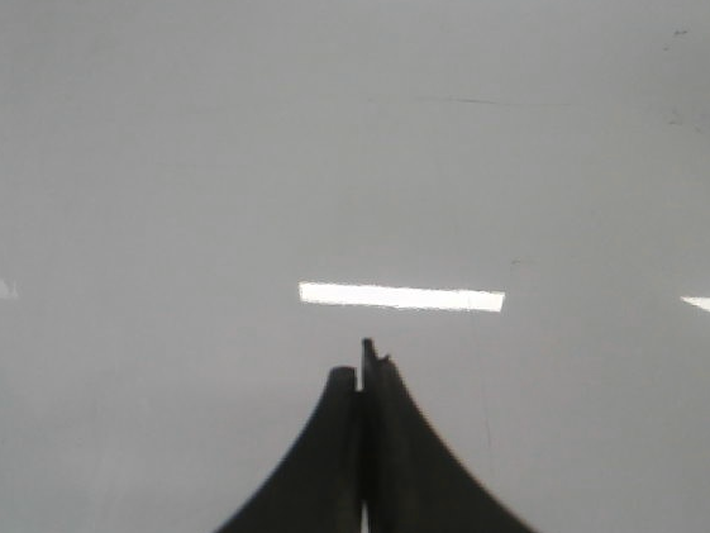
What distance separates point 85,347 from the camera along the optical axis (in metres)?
0.36

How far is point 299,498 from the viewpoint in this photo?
74mm

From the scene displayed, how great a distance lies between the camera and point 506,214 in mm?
367

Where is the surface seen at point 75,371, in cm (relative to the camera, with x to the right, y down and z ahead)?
(-15.7, 5.9, 35.6)

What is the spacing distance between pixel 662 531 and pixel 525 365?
4.29 inches

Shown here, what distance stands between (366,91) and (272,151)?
0.07 metres

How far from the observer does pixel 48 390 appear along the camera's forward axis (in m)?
0.35

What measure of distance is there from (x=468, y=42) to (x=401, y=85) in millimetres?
51

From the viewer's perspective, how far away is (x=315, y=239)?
366 mm

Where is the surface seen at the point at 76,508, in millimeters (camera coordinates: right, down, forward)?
(-151, 131, 346)

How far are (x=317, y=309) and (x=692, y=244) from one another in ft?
0.72

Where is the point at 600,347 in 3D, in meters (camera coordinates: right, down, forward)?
(0.138, 0.045, 0.355)

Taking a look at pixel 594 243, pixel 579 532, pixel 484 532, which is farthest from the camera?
pixel 594 243

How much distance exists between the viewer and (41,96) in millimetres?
380

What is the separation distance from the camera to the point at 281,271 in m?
0.36

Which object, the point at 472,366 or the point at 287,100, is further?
the point at 287,100

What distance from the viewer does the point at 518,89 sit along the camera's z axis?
1.248 feet

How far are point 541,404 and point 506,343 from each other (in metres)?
0.04

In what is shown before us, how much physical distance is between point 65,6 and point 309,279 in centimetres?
23.2

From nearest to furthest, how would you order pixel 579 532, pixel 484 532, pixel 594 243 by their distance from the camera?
pixel 484 532
pixel 579 532
pixel 594 243

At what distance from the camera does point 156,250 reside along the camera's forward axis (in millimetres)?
366

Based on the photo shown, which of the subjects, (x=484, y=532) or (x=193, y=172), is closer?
(x=484, y=532)

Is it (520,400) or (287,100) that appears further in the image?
(287,100)
